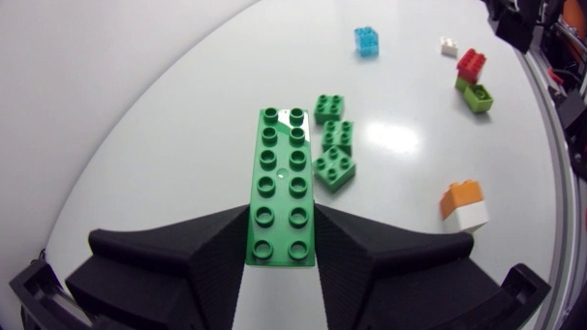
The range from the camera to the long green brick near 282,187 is 0.11 metres.
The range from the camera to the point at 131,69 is 0.44 metres.
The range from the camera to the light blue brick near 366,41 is 0.29 metres.
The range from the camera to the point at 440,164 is 0.19 metres.
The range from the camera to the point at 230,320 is 0.06 metres.
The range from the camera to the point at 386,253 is 0.04 metres.
